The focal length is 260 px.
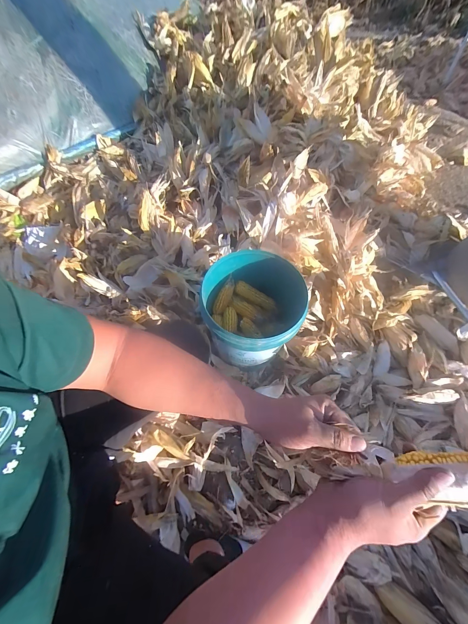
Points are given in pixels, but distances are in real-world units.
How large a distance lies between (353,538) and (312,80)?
167.8cm

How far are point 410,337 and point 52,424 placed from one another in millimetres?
1147

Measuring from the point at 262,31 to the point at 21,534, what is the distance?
7.489 ft

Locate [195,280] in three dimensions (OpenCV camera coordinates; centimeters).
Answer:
(-15.1, -12.3, 99.9)

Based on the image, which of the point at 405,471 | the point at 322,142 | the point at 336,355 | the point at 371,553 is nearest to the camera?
the point at 405,471

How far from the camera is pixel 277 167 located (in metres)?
1.12

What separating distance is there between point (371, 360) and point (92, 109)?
2.10m

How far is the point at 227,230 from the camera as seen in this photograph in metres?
1.06

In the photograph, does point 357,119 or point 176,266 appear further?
point 357,119

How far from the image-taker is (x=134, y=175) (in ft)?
4.66

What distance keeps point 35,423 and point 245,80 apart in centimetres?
192.7

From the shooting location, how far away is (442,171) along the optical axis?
1.68 meters

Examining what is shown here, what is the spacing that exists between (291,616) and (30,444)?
288 millimetres

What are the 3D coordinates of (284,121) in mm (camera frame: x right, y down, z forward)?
(214, -807, 1083)

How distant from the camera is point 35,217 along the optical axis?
1337 millimetres

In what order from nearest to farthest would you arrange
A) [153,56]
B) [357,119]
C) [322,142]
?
1. [322,142]
2. [357,119]
3. [153,56]

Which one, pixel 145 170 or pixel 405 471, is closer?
pixel 405 471

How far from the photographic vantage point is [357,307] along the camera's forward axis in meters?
1.08

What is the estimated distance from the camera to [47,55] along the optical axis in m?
1.48

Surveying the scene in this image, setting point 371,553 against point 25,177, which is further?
point 25,177

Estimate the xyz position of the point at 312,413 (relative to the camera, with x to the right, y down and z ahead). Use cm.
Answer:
(9.5, 12.3, 31.1)

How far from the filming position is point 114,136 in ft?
5.37

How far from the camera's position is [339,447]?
11.40 inches
